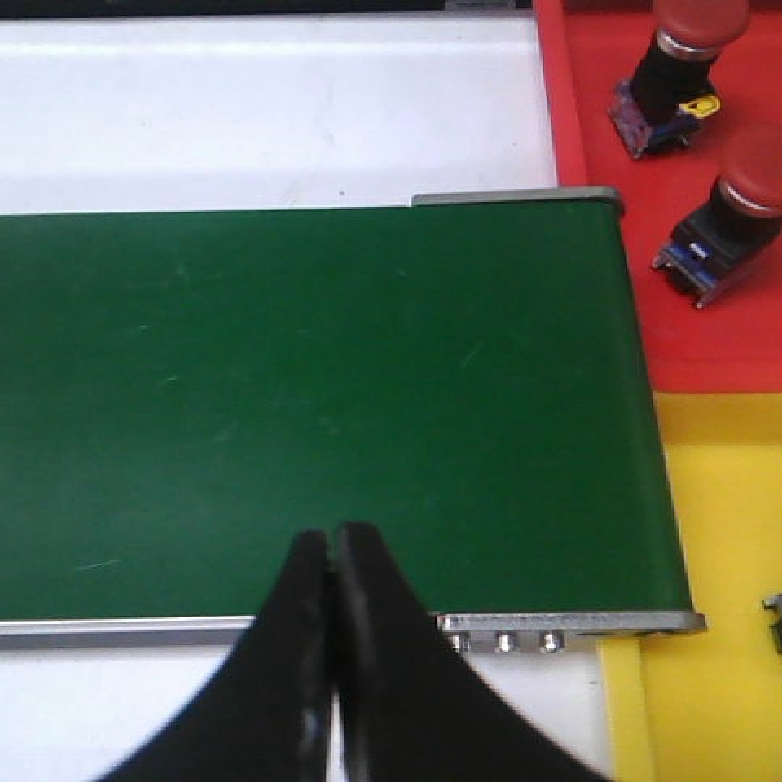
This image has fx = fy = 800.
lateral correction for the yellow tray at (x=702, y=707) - right
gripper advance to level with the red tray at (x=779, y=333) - 24 centimetres
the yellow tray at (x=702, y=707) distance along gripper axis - 13 centimetres
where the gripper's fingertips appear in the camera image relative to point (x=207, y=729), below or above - above
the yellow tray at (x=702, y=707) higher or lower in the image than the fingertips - lower
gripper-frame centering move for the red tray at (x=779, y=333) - right: 19 centimetres, down: 4 centimetres
